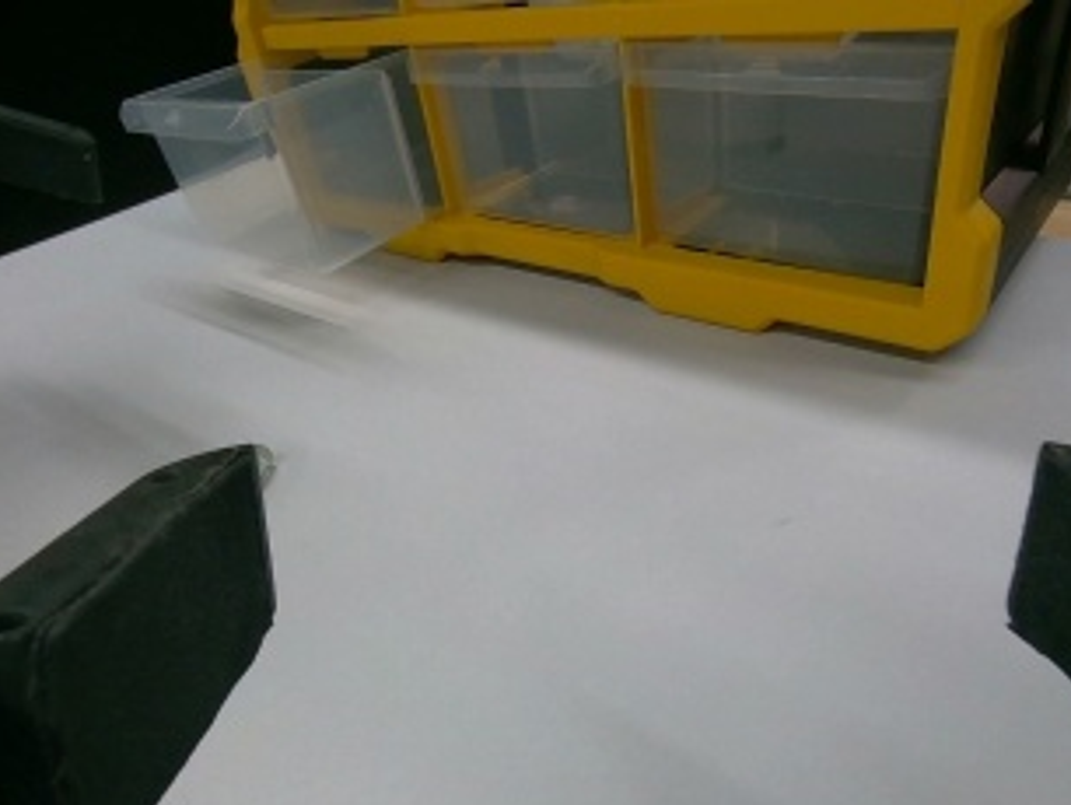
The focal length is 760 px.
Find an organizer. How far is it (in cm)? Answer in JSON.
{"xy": [785, 162], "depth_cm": 27.4}
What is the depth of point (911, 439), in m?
0.236
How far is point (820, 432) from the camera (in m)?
0.246
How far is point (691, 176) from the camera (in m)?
0.300
